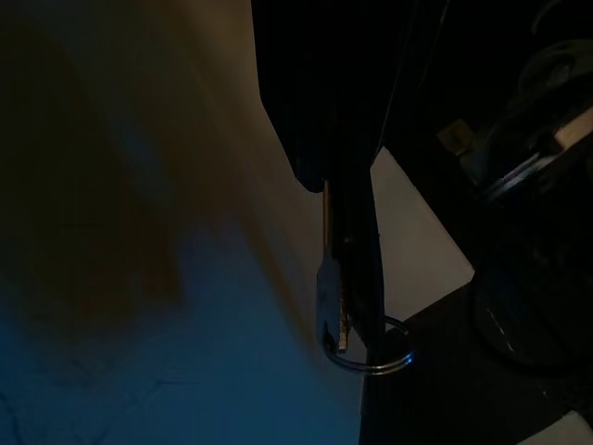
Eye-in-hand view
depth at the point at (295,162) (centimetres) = 8.1
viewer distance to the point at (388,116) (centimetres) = 6.5
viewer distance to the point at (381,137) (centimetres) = 6.9
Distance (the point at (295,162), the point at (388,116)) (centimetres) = 2.3
